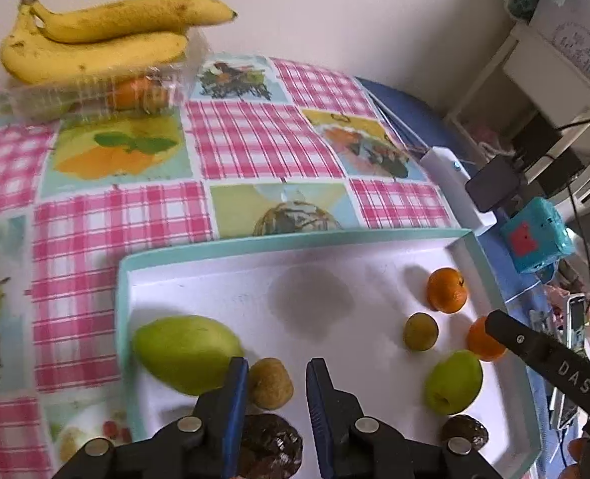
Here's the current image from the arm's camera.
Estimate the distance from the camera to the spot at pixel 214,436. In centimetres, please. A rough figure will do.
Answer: 6
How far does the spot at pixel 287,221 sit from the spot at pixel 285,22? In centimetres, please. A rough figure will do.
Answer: 31
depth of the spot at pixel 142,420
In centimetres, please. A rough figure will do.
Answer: 11
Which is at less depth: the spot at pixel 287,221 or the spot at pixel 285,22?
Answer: spot at pixel 287,221
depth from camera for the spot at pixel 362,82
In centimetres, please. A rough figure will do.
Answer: 45
